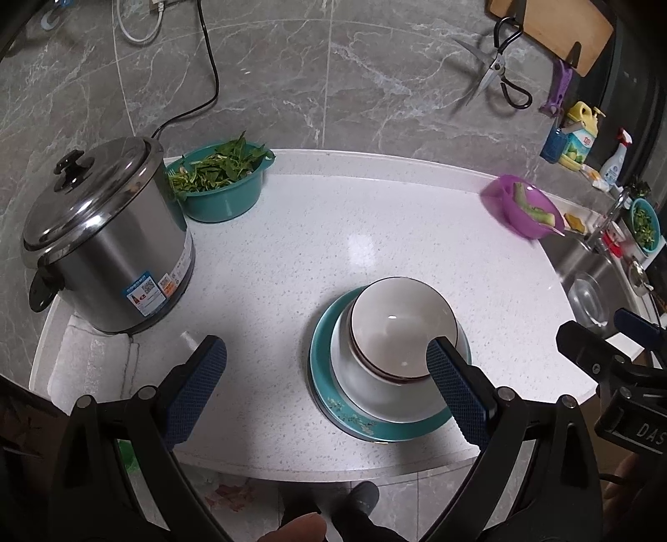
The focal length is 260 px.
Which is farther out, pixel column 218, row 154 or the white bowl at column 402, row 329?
Pixel column 218, row 154.

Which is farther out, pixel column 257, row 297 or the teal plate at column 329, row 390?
Pixel column 257, row 297.

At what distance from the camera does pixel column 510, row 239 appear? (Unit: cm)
49.3cm.

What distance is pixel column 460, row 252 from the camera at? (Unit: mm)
447mm.

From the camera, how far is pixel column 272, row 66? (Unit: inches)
14.1in.

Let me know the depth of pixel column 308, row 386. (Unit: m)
0.288m.

